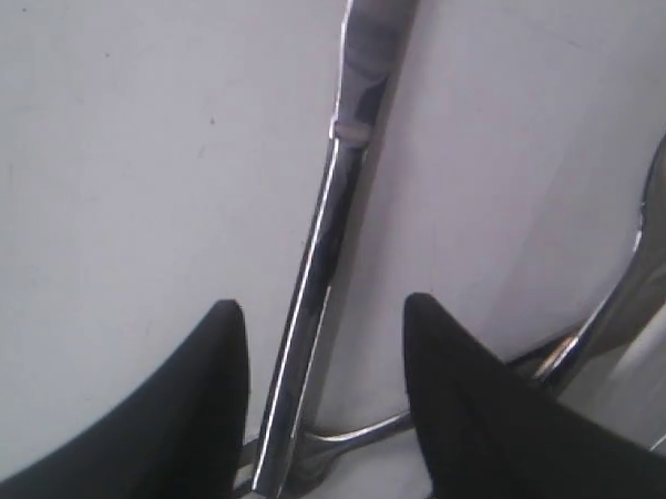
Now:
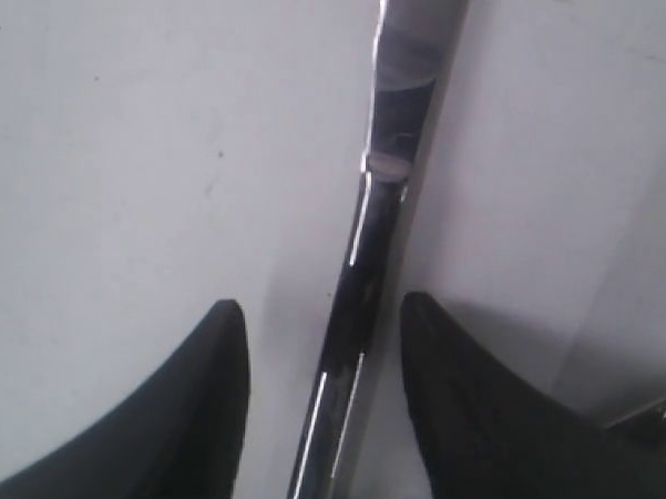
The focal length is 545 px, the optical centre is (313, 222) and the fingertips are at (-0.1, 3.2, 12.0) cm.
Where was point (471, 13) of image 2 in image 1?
[423, 5]
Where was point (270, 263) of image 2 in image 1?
[253, 216]
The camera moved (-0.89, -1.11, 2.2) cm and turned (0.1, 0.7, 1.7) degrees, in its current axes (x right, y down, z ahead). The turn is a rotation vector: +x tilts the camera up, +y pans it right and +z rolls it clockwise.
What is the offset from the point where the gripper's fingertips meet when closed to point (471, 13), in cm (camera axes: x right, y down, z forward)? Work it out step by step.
Same point in image 1: (423, 5)
Lens distortion: small
Without the rotation = (423, 5) rotated by (-0.1, -0.7, -1.7) degrees = (410, 4)
Disparity in x = 410 - 471 = -61 px
Pixels from centre = 410 - 313 = 97 px
Depth = (focal length * move right - pixels from centre * move ahead) / disparity = (545 * (-0.89) - 97 * 2.2) / (-61) = (-485.05 - 213.4) / (-61) = -698.45 / (-61) = 11.5 cm
Right of the camera = (x - centre x) * depth / focal length = (471 - 313) * 11.5 / 545 = 3.3 cm
Down from the camera = (y - centre y) * depth / focal length = (13 - 222) * 11.5 / 545 = -4.4 cm
From the fingertips = (right, down, depth) - fingertips = (3.3, -4.4, 11.5) - (-0.1, 3.2, 12.0) = (3.4, -7.6, -0.5) cm
Would the fingertips close on that exact spot? no
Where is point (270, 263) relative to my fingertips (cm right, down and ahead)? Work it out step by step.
Same point in image 1: (253, 216)
Lens distortion: small
Without the rotation = (253, 216) rotated by (-0.1, -0.7, -1.7) degrees = (246, 219)
Disparity in y = 219 - 263 = -44 px
Pixels from centre = 219 - 222 = -3 px
Depth = (focal length * move down - pixels from centre * move ahead) / disparity = (545 * (-1.11) - (-3) * 2.2) / (-44) = (-604.95 - (-6.6)) / (-44) = -598.35 / (-44) = 13.6 cm
Right of the camera = (x - centre x) * depth / focal length = (270 - 313) * 13.6 / 545 = -1.1 cm
Down from the camera = (y - centre y) * depth / focal length = (263 - 222) * 13.6 / 545 = 1.0 cm
From the fingertips = (right, down, depth) - fingertips = (-1.1, 1.0, 13.6) - (-0.1, 3.2, 12.0) = (-1.0, -2.2, 1.6) cm
Would the fingertips close on that exact spot? no
